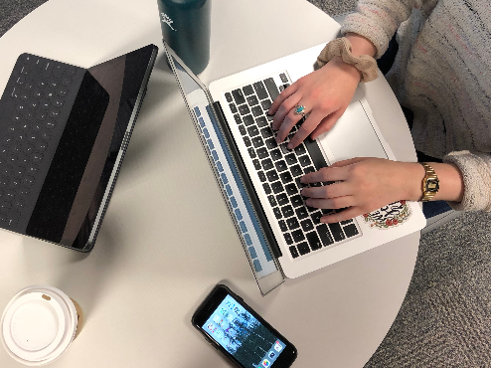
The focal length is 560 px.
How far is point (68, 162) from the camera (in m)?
0.760
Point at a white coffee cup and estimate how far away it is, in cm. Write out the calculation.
Position in the image: (40, 324)
Edge pixels: (7, 351), (71, 298)
Apparent span = √((71 - 7)² + (351 - 298)²) = 83 px
Physical span ≈ 10.0 cm
Depth = focal length · physical span / apparent span = 560 · 10.0 / 83 = 67.5 cm
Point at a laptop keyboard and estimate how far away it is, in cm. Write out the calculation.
Position in the image: (284, 169)
Edge pixels: (246, 86), (320, 249)
Apparent span = √((320 - 246)² + (249 - 86)²) = 179 px
Physical span ≈ 24.7 cm
Depth = focal length · physical span / apparent span = 560 · 24.7 / 179 = 77.3 cm
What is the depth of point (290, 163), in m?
0.784
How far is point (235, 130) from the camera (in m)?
0.792
